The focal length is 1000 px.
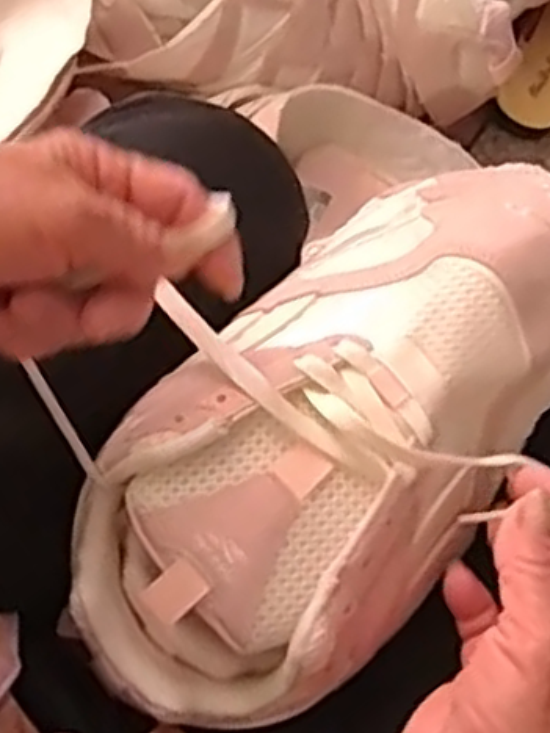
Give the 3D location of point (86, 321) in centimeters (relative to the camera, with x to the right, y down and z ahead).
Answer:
(-6.4, -1.6, 33.9)

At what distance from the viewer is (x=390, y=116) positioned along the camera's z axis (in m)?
0.69

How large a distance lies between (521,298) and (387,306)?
5.2 centimetres

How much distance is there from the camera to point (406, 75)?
71.5cm

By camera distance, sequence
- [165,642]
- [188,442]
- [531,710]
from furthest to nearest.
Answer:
[165,642] > [188,442] > [531,710]

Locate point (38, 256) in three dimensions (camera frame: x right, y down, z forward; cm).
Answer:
(-7.4, -3.5, 31.1)

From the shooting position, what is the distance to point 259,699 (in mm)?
388

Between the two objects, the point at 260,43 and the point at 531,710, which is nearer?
the point at 531,710

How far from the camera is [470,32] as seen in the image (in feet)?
2.26

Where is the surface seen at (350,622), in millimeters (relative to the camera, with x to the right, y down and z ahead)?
(27, 90, 371)

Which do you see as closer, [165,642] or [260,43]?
[165,642]

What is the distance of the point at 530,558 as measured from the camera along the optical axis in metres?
0.34

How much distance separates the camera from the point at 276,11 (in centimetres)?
67.8

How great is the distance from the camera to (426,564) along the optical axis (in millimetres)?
405

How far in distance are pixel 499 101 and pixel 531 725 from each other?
1.895 ft

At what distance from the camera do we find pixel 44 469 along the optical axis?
39.9 centimetres

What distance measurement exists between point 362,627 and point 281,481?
0.202 ft

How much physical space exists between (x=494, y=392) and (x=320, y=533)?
0.09m

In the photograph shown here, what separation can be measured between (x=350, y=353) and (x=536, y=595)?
0.364 feet

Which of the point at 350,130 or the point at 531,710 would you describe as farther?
the point at 350,130

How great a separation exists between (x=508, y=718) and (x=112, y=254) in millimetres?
186

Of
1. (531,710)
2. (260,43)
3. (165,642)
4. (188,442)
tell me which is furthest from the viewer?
(260,43)

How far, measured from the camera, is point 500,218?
39.2cm
